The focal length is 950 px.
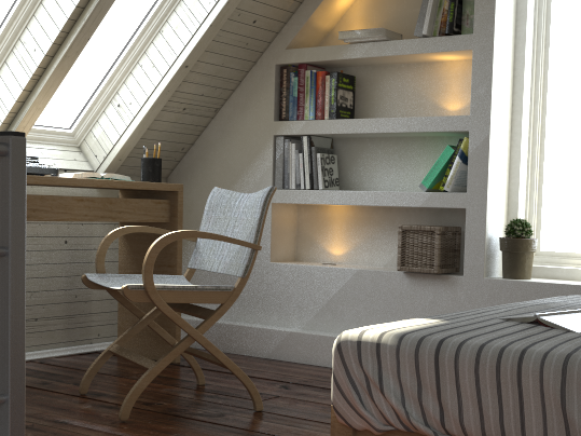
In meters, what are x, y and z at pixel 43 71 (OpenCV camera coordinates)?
(-0.97, -0.57, 3.89)

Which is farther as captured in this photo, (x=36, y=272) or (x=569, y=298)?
(x=36, y=272)

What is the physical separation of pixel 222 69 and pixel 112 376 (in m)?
1.52

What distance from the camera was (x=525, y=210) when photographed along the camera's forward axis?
160 inches

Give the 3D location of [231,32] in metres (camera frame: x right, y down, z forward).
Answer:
(-0.26, -0.82, 4.35)

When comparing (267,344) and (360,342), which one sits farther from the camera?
(267,344)

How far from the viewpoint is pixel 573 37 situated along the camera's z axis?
4.04 metres

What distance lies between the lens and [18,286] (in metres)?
1.63

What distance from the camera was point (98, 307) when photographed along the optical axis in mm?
4635

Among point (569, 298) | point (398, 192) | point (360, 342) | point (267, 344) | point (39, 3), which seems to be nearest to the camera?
point (360, 342)

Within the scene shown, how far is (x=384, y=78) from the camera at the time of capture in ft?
14.5

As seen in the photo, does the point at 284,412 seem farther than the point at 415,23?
No

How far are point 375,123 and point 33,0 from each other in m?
1.48

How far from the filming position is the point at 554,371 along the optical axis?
176 centimetres

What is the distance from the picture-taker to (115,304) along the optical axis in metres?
4.72

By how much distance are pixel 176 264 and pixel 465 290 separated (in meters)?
1.29

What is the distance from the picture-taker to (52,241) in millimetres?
4411

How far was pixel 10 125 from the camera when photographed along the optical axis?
4.01m

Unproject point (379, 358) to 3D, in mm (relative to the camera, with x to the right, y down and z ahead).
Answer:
(190, 300, 1996)

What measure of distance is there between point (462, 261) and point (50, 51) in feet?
6.31

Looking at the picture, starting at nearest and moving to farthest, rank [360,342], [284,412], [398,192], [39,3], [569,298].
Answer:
1. [360,342]
2. [569,298]
3. [284,412]
4. [39,3]
5. [398,192]

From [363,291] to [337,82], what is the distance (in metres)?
0.97

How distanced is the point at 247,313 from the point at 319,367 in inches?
21.9
